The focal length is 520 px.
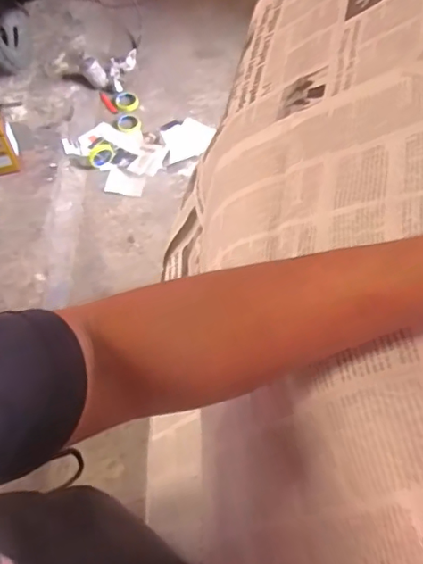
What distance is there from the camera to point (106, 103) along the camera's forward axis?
194.6cm

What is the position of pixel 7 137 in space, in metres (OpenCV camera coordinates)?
(-0.665, -0.470, 1.620)

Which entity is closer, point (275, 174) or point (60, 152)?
point (275, 174)

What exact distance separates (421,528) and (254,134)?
40.0 cm

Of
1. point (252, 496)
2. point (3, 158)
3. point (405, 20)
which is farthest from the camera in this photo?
point (3, 158)

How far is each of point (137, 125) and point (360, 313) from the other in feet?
5.86

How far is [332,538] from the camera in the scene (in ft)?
1.02

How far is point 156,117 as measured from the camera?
1.96 m

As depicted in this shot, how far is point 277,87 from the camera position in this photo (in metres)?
0.56

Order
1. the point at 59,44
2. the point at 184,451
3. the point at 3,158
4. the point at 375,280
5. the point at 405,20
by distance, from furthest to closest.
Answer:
1. the point at 59,44
2. the point at 3,158
3. the point at 184,451
4. the point at 405,20
5. the point at 375,280

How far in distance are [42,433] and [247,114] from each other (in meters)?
0.43

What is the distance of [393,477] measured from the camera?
0.28 metres

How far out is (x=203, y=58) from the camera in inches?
83.00

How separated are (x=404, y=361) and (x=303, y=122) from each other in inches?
10.82

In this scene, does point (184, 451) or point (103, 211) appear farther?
point (103, 211)

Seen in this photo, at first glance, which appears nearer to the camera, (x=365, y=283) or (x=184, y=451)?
(x=365, y=283)

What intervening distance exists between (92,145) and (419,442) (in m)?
1.74

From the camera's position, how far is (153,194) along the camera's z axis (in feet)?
5.84

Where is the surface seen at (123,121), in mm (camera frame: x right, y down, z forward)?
(-339, -617, 1934)

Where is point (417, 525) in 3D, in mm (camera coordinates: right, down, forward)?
(100, 118, 267)

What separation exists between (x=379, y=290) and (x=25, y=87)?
2.00 metres

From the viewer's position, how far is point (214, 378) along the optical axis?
31.2 cm

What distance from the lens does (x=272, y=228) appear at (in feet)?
1.53
